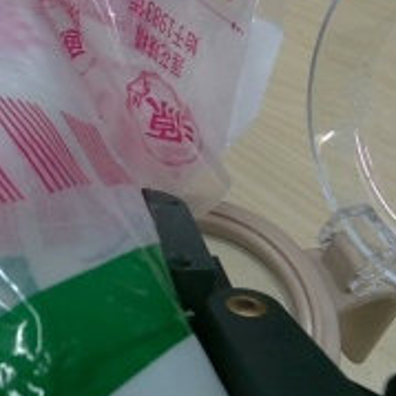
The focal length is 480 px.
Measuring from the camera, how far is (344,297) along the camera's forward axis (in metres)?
0.140

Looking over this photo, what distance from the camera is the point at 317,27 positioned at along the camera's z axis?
386 millimetres

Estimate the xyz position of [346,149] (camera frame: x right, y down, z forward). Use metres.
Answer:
(0.038, -0.013, 0.137)

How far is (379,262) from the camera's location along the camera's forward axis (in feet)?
0.409

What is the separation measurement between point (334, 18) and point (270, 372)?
9.1 cm

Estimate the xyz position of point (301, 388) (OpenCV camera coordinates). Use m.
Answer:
(0.012, 0.023, 0.061)

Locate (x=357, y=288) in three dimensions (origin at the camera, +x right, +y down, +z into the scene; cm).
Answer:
(4.0, 2.3, 13.5)

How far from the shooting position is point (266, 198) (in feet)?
0.904

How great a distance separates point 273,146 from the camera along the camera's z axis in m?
0.301

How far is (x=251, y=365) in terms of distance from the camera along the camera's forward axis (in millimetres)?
64

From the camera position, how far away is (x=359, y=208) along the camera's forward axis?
134 millimetres

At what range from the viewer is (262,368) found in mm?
64

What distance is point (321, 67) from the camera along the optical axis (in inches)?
5.13
